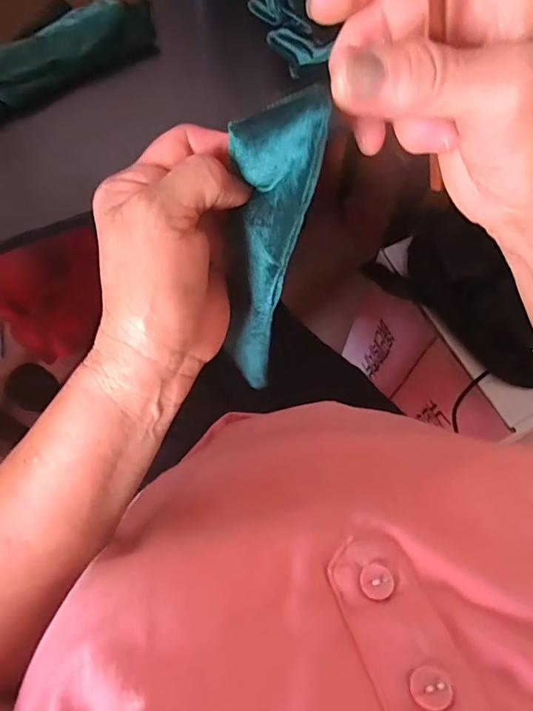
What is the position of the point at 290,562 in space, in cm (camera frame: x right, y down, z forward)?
(1.0, 8.3, 18.9)

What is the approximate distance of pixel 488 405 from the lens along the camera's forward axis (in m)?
0.64

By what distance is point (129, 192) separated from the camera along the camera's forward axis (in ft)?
0.70

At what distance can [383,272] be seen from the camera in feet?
2.29

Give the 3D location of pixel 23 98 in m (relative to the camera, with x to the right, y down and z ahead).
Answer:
(-0.226, -0.238, 0.441)

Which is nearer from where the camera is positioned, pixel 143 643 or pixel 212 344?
pixel 143 643

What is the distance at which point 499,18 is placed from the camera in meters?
0.17

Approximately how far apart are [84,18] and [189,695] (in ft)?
1.80

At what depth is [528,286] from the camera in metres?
0.25

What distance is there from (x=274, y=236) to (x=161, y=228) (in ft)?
0.18

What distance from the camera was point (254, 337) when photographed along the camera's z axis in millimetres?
279

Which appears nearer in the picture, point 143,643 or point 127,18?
point 143,643

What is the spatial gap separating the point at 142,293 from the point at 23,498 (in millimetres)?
113

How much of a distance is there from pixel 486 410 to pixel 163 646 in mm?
579

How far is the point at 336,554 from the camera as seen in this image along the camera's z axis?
19.1 centimetres

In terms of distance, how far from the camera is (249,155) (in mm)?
215

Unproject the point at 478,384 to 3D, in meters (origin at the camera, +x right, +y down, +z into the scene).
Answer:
(0.289, 0.039, 0.647)

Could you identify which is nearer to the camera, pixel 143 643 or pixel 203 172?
pixel 143 643

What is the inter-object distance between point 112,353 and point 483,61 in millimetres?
180

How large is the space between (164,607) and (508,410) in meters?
0.56

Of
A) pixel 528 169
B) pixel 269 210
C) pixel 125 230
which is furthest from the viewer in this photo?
pixel 269 210

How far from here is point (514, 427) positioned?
61.3cm

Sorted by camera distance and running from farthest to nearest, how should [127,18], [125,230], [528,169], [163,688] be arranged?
[127,18]
[125,230]
[528,169]
[163,688]
